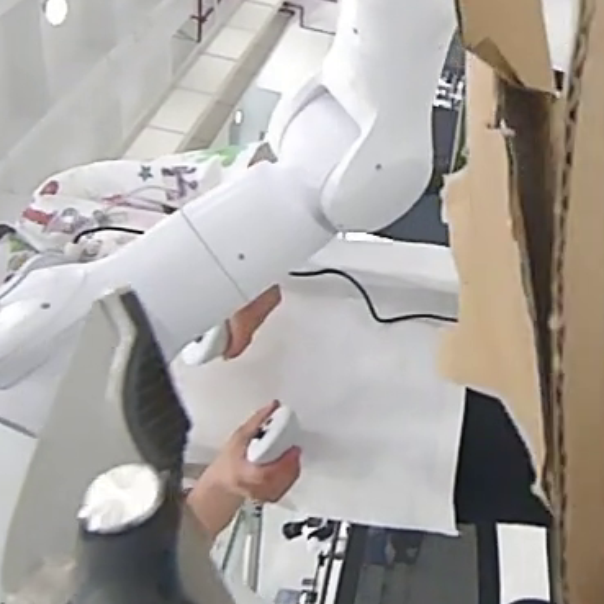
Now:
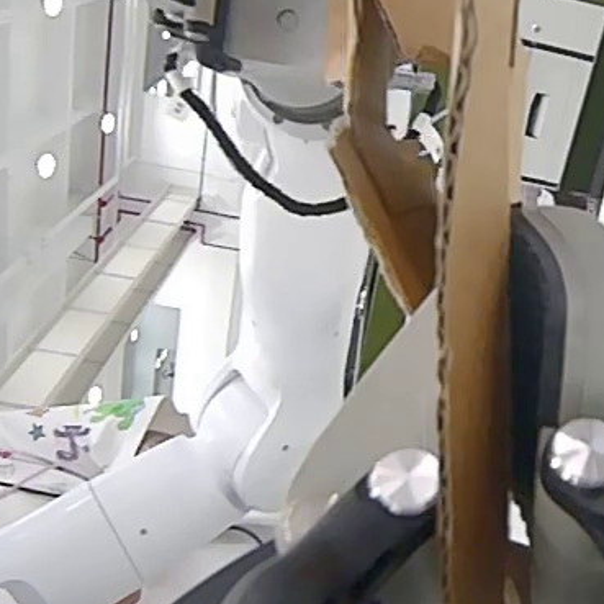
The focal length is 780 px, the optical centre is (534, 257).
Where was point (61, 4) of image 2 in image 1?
out of view
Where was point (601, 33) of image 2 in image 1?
out of view
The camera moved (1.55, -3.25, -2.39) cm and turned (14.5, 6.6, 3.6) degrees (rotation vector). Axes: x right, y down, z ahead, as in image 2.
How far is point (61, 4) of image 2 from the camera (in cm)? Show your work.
Match in image 1: out of view, so can't triangulate
Estimated depth: about 613.0 cm
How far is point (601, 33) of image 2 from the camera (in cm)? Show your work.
Match in image 1: out of view, so can't triangulate
Estimated depth: about 125.1 cm
